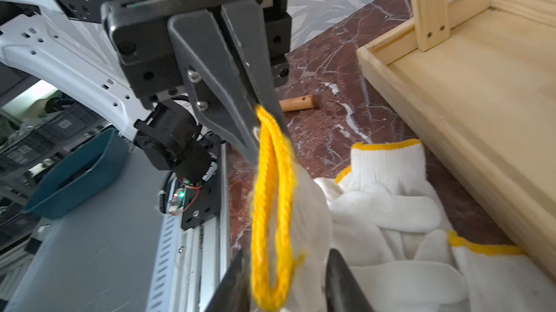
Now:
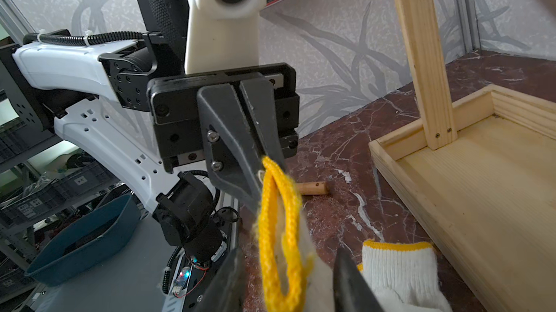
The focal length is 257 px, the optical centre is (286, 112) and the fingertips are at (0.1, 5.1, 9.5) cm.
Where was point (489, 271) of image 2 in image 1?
[477, 156]
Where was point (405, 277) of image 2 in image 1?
[393, 172]
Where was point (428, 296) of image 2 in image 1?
[416, 186]
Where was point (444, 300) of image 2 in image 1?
[431, 188]
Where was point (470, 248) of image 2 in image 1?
[459, 138]
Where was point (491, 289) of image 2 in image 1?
[479, 173]
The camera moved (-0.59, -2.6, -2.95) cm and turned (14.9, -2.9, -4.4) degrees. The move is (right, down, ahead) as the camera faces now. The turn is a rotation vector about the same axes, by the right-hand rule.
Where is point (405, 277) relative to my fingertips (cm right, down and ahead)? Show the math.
In image 1: (393, 172)
Lens distortion: small, but non-square pixels can throw off triangulation
Estimated depth ≈ 26.3 cm
Right of the camera ≈ 12.2 cm
Down from the camera ≈ 15.8 cm
Offset = (right, down, depth) − fingertips = (12.2, 15.8, 26.3) − (0.1, 5.1, 9.5) = (12.1, 10.7, 16.8) cm
Between the fingers? no
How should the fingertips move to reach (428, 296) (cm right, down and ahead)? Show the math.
In image 1: (416, 186)
Lens distortion: small, but non-square pixels can throw off triangulation
Estimated depth ≈ 24.8 cm
Right of the camera ≈ 13.8 cm
Down from the camera ≈ 16.6 cm
Offset = (right, down, depth) − fingertips = (13.8, 16.6, 24.8) − (0.1, 5.1, 9.5) = (13.7, 11.5, 15.3) cm
Between the fingers? no
